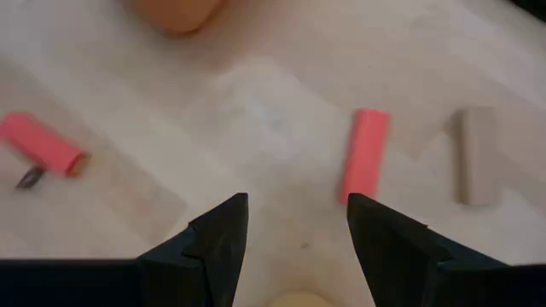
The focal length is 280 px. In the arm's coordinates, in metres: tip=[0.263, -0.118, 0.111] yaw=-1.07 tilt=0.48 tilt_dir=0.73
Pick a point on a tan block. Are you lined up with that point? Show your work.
Tan block: pixel (476, 155)
Going straight down, the gripper lands at: (304, 192)
Gap right in the image: about 0.136 m
Gap up in the image: about 0.029 m
Image right, in the arm's axes = (cos(yaw), sin(yaw)) = (cos(-1.07), sin(-1.07)) = (0.480, -0.877)
Image up, in the arm's axes = (-sin(yaw), cos(yaw)) = (0.877, 0.480)
Move = gap right * image right + gap up * image up = 0.136 * (0.480, -0.877) + 0.029 * (0.877, 0.480) = (0.091, -0.105) m
Goal = tip + move = (0.263, -0.118) + (0.091, -0.105) = (0.354, -0.223) m
Distance to move = sqrt(0.091^2 + (-0.105)^2) = 0.139 m
Lined up (within 0.02 m)? 0.139 >= 0.02, so no
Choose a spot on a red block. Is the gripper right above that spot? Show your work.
Red block: pixel (365, 153)
Going straight down, the gripper lands at: (304, 192)
Gap right in the image: about 0.050 m
Gap up in the image: about 0.031 m
Image right, in the arm's axes = (cos(yaw), sin(yaw)) = (cos(-1.07), sin(-1.07)) = (0.480, -0.877)
Image up, in the arm's axes = (-sin(yaw), cos(yaw)) = (0.877, 0.480)
Move = gap right * image right + gap up * image up = 0.050 * (0.480, -0.877) + 0.031 * (0.877, 0.480) = (0.051, -0.029) m
Goal = tip + move = (0.263, -0.118) + (0.051, -0.029) = (0.314, -0.147) m
Distance to move = sqrt(0.051^2 + (-0.029)^2) = 0.059 m
Lined up (within 0.02 m)? 0.059 >= 0.02, so no
